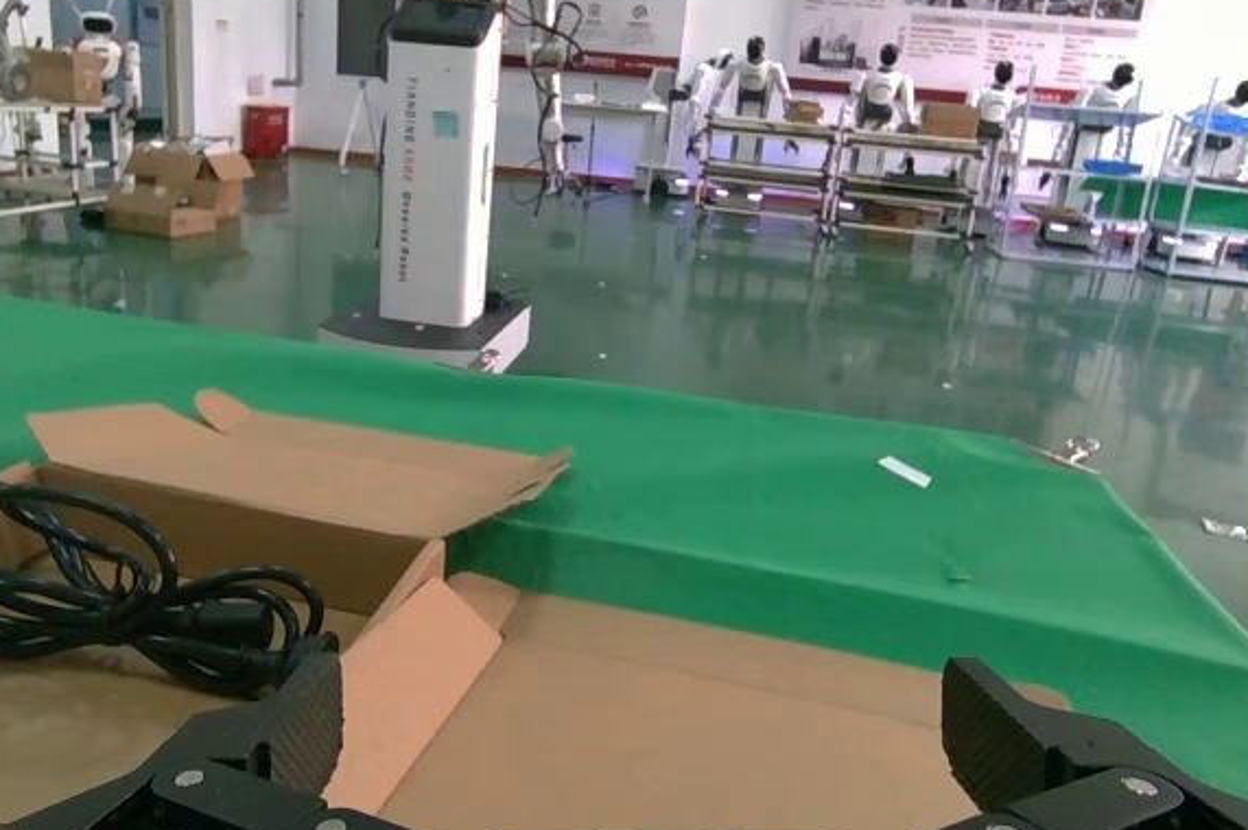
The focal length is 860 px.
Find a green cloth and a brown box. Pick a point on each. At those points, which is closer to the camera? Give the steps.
Green cloth: at (711, 512), depth: about 58.7 cm
Brown box: at (64, 77), depth: about 468.6 cm
Depths: 58.7 < 468.6
Answer: green cloth
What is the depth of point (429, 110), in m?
2.489
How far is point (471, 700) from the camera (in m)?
0.386
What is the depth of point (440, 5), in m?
2.513
